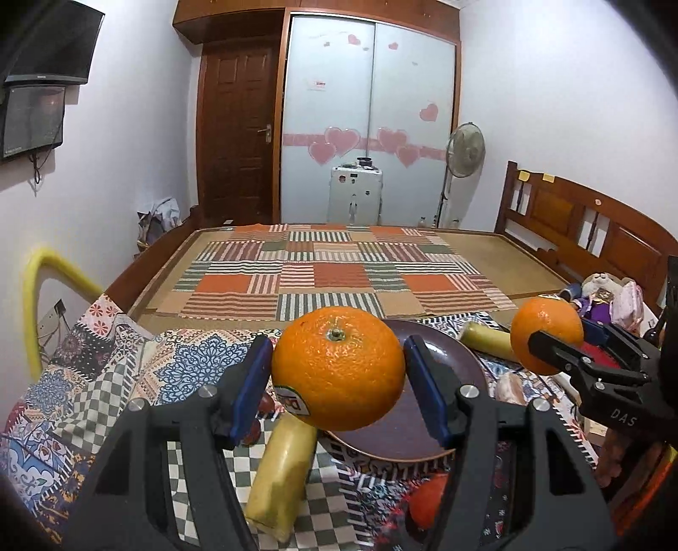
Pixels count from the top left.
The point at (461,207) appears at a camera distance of 201.5 centimetres.
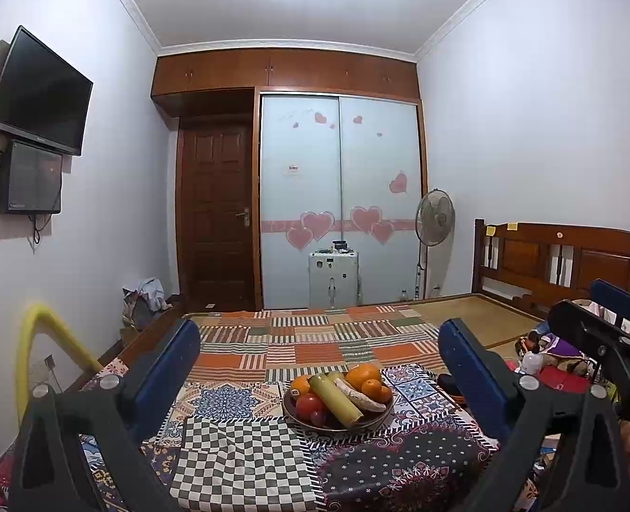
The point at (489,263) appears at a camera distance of 167.8 centimetres.
